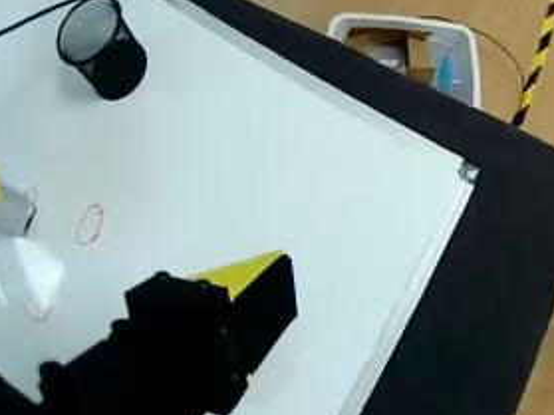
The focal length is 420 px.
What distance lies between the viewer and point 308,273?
1.402 ft

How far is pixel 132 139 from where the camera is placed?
47.7 centimetres

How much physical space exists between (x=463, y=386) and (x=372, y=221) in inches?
8.09

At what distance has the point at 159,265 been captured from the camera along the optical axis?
0.450 metres

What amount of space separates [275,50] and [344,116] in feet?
0.392

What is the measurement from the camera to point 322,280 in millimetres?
424

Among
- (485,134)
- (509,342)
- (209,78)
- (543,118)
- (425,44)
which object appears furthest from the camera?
(543,118)

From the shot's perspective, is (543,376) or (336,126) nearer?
(336,126)

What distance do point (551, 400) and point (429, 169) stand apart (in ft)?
3.669

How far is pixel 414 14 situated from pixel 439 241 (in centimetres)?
116.2

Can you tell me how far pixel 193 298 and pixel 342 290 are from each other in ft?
1.165

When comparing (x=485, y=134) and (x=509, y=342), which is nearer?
(x=509, y=342)

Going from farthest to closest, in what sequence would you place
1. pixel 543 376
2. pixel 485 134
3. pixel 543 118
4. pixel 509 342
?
pixel 543 118 > pixel 543 376 > pixel 485 134 > pixel 509 342

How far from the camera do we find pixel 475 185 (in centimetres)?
42.1

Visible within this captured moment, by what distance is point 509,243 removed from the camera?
40.6 cm

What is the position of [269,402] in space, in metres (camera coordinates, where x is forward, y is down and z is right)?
(0.412, 0.204, -0.025)

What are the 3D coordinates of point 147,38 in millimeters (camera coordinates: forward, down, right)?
(499, -199, -181)

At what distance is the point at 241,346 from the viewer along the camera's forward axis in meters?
0.085

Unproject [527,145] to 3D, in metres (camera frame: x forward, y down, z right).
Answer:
(0.420, -0.065, 0.289)

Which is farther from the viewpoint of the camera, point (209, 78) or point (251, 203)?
point (209, 78)

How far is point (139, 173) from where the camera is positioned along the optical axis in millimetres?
469

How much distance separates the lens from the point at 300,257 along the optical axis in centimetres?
43.1

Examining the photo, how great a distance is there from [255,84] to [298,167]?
11.1cm
